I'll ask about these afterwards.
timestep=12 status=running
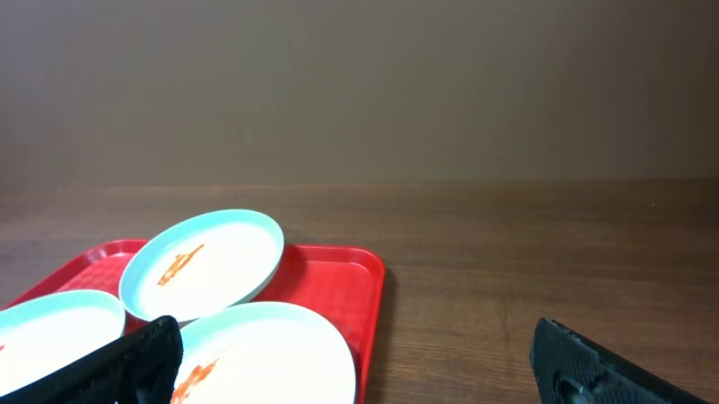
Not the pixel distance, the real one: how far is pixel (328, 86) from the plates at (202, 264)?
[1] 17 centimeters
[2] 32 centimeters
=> 2
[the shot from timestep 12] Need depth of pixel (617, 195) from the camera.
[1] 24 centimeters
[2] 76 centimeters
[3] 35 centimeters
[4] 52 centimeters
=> 4
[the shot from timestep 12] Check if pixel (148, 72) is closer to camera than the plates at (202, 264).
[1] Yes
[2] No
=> 2
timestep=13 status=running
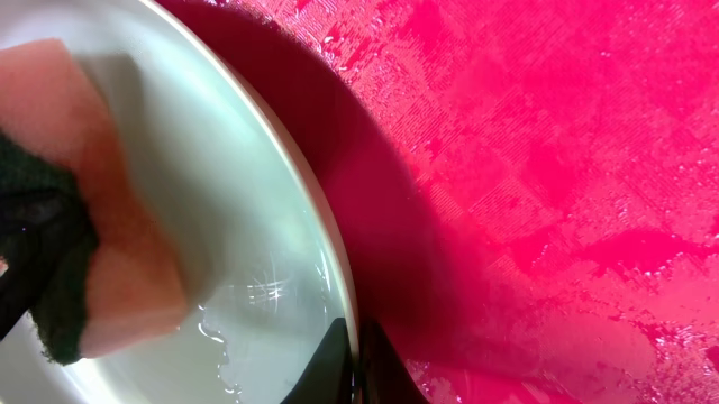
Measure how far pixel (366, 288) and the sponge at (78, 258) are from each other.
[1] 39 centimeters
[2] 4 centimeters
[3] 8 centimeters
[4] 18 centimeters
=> 3
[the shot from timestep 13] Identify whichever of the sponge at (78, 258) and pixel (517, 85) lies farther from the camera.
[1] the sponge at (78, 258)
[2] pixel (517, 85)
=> 1
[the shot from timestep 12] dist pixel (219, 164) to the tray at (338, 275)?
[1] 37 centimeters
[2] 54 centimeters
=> 1
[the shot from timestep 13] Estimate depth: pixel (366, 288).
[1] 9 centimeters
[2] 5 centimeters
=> 1
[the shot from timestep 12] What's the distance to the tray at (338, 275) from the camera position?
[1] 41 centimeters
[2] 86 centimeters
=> 1
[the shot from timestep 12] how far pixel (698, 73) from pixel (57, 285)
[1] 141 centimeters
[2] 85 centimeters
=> 2
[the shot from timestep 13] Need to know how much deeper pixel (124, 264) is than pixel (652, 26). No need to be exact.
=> 5 centimeters
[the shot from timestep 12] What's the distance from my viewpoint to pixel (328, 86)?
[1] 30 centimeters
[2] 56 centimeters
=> 2
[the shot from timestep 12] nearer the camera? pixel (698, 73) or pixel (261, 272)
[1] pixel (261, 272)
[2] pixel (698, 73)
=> 1
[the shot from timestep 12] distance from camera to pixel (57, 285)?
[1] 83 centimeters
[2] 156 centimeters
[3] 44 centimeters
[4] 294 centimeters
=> 3
